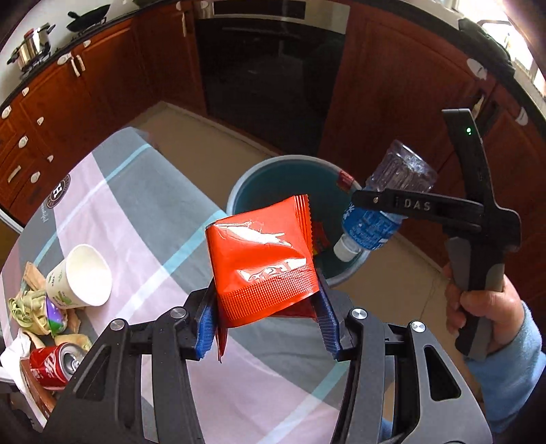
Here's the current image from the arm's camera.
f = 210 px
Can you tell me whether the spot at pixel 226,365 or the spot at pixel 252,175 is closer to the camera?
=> the spot at pixel 226,365
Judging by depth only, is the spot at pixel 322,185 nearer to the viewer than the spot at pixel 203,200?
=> no
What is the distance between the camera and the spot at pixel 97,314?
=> 7in
